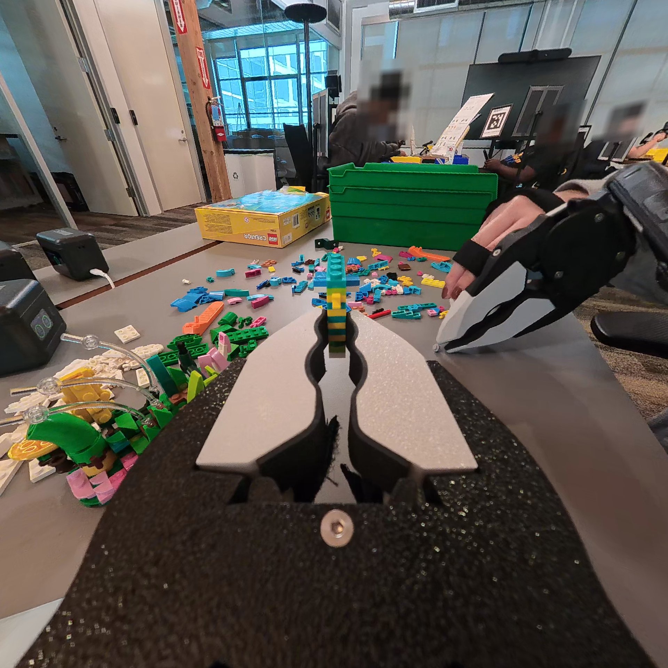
What depth does the camera see point 625,361 at? Round it. roughly 137 cm
If you measured from the camera, how much farther would point 214,50 be than point 154,122? Round it. roughly 106 cm
distance from camera to point 475,379? Round it. roughly 24 cm
Identify whichever of point 615,22 and point 488,419 lies farther from the camera. point 615,22
What's the range from the camera to point 581,72? Round it. roughly 395 cm
Work out how far point 615,22 is from point 581,72. Round it. roughly 163 cm
Can you measure point 475,379 to point 625,361? Round it. roughly 173 cm
